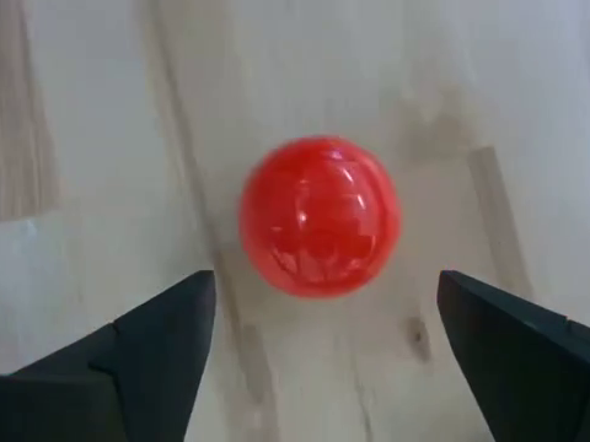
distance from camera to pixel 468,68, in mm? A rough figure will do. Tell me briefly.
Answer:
It's about 162 millimetres away.
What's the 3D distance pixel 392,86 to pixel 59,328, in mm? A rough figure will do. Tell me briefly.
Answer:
The distance is about 173 millimetres.
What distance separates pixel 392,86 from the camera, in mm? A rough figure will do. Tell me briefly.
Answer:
Roughly 163 millimetres.
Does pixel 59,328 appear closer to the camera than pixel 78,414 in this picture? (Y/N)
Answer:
N
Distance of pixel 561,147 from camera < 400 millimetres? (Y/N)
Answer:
Y
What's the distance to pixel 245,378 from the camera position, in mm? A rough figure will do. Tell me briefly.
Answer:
It's about 165 millimetres away.
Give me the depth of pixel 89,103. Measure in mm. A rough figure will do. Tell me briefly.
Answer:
Roughly 171 millimetres from the viewpoint.
